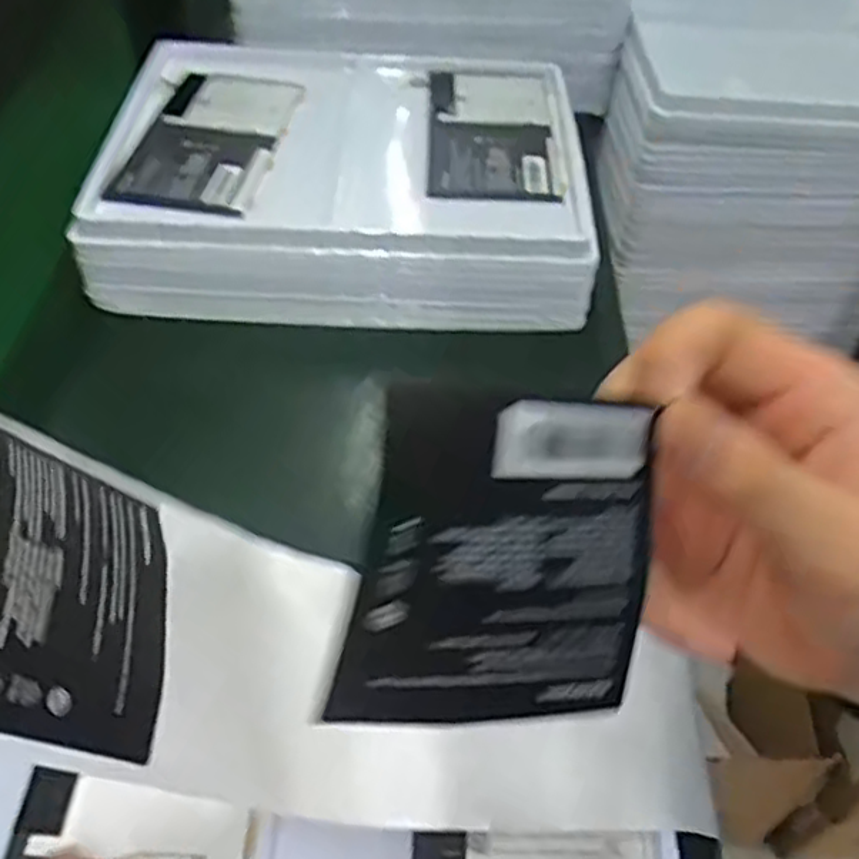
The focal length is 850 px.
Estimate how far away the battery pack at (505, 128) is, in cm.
61.7
